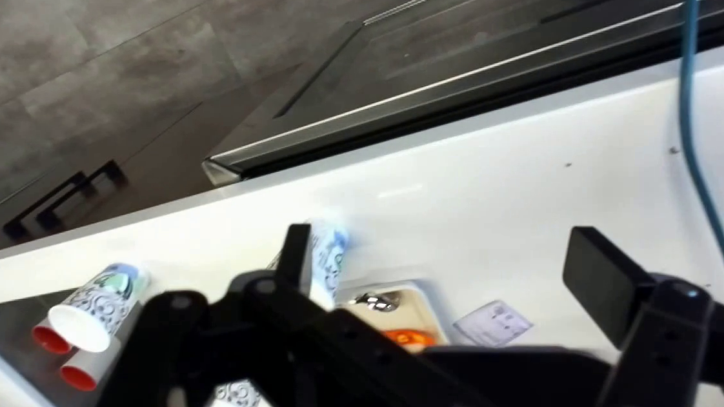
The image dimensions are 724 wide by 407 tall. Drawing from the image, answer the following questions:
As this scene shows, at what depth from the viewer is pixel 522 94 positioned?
1.509ft

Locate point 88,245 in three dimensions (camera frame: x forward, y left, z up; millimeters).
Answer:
(694, 407, -62)

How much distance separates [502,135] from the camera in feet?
1.47

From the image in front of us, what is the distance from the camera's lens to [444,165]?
0.48 meters

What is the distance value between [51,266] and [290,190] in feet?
1.56

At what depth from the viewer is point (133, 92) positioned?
158.3cm

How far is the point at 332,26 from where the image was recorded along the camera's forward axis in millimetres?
1312

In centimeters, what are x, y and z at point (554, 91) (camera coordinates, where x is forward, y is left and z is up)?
(45.2, -18.2, 10.6)

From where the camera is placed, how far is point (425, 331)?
623mm

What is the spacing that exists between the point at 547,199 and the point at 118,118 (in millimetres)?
1613

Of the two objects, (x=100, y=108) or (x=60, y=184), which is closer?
(x=60, y=184)

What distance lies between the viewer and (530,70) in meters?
0.45

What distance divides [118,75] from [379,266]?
138.2 centimetres

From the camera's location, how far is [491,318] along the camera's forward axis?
1.904 feet

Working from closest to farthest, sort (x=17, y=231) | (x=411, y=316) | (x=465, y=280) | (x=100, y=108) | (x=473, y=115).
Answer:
(x=473, y=115)
(x=465, y=280)
(x=411, y=316)
(x=17, y=231)
(x=100, y=108)

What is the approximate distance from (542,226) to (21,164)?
6.995 ft

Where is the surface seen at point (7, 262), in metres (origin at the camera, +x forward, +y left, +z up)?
(0.773, 0.590, -0.098)

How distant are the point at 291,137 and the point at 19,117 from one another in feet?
5.67

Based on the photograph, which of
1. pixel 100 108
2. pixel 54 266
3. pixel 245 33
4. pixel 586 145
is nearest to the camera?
pixel 586 145

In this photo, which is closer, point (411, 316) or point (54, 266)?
point (411, 316)

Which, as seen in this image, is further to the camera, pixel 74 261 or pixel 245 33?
pixel 245 33

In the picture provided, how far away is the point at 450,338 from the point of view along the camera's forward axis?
0.62 m

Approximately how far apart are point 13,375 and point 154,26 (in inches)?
39.98
